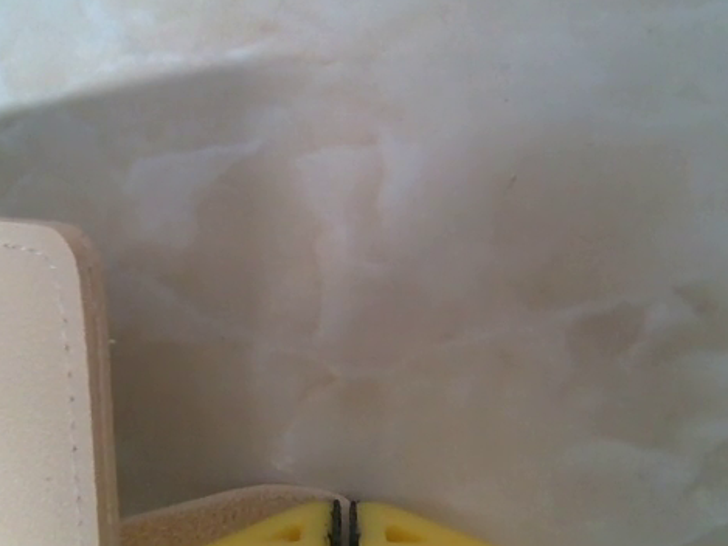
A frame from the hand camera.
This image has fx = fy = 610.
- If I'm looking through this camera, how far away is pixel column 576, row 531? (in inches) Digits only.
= 3.4
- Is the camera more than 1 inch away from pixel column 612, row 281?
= yep
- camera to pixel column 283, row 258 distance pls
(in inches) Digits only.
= 3.4
